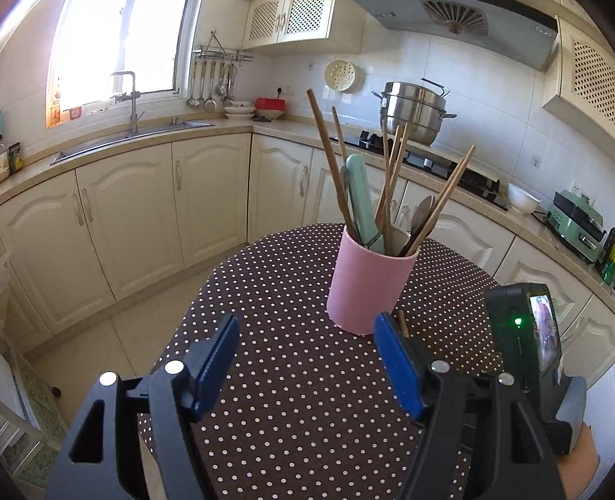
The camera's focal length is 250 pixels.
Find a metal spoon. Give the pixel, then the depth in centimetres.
(421,215), 23.3 cm

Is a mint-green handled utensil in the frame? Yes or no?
Yes

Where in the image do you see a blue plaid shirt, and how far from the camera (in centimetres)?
No blue plaid shirt in view

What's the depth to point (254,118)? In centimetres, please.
About 142.7 cm

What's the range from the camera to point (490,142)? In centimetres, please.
About 88.7 cm

